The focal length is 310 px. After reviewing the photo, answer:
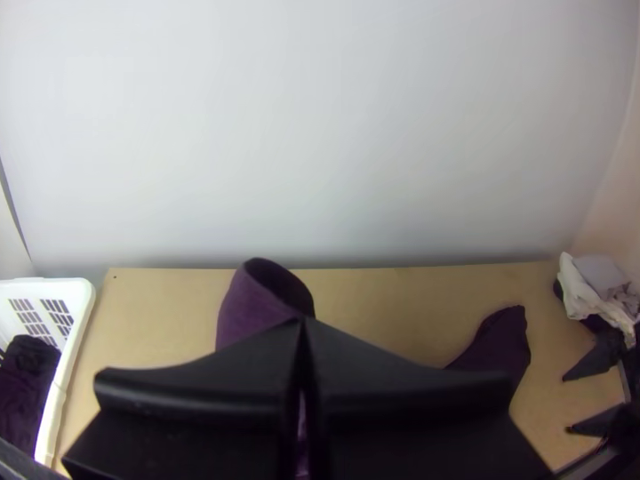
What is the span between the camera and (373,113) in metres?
0.53

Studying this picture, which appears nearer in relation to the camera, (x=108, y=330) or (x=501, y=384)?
(x=501, y=384)

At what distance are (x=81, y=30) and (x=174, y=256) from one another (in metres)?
0.54

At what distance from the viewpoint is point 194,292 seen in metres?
0.49

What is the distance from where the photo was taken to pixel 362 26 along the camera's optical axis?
434 millimetres

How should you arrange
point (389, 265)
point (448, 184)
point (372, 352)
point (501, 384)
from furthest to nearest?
point (389, 265) → point (448, 184) → point (372, 352) → point (501, 384)

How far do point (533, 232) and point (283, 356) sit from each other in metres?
0.99

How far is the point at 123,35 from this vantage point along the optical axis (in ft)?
1.19

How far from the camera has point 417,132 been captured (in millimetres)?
565

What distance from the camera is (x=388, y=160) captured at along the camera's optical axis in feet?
1.94

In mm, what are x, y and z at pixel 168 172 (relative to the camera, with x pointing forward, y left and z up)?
(535, 293, 133)

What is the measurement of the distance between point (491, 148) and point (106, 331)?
0.84 meters

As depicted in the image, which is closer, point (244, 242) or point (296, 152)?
point (296, 152)

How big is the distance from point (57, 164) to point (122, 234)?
0.23 m

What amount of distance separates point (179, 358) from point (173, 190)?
0.34 meters

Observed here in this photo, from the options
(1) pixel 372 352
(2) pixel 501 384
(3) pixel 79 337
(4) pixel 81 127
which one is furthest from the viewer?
(4) pixel 81 127

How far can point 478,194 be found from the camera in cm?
67.2

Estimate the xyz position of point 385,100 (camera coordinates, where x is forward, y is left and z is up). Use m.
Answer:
(0.521, -0.124, 0.258)

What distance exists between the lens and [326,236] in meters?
0.68

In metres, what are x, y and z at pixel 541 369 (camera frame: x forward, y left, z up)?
(0.433, -0.429, -0.242)

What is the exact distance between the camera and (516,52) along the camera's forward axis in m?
0.48

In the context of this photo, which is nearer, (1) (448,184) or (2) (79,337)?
(2) (79,337)

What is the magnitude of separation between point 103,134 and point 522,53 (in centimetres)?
89.9
